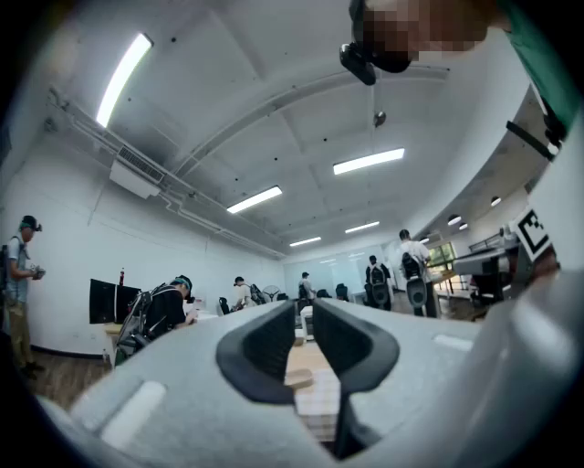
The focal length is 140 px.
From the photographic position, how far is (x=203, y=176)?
2543 mm

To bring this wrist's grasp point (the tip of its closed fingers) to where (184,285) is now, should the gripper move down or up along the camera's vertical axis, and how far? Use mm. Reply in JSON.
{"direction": "down", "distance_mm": 408}

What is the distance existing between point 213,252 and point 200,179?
1819 millimetres

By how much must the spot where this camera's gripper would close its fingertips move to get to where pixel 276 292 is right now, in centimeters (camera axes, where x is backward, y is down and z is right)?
(-456.6, 211.8, -78.3)

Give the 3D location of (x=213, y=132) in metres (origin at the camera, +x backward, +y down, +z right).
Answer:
(-1.643, -1.535, -1.279)

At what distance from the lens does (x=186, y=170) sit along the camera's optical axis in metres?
2.19

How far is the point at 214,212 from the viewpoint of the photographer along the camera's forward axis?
3.44 meters

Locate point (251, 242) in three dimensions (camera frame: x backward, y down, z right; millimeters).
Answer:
(-4024, 310, -1393)

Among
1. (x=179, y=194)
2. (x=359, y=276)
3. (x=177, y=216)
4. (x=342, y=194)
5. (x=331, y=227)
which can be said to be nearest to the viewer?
(x=179, y=194)

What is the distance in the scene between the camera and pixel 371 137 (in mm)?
2260

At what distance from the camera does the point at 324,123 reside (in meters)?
1.97

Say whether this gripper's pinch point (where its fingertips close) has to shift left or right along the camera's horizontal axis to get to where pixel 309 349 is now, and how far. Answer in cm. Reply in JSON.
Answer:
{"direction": "right", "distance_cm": 7.9}

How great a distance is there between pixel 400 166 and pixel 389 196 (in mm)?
1463

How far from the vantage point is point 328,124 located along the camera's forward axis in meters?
2.00

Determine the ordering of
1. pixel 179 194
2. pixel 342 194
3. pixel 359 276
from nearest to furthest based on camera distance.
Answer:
1. pixel 179 194
2. pixel 342 194
3. pixel 359 276

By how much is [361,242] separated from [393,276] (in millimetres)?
2488

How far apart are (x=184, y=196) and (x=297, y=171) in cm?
242.4

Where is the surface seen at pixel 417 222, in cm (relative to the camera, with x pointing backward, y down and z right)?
(-410.3, -35.9, 436.5)

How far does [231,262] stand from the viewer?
12.037ft

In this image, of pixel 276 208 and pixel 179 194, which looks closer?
pixel 179 194

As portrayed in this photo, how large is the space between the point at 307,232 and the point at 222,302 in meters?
4.24

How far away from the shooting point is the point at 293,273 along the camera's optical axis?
570.4 cm

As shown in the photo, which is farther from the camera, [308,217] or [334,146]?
[308,217]

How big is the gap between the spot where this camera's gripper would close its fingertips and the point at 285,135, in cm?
265.8

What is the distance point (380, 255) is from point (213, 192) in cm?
591.9

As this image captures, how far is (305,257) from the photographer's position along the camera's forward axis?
19.050 feet

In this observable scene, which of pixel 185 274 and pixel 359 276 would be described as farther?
pixel 359 276
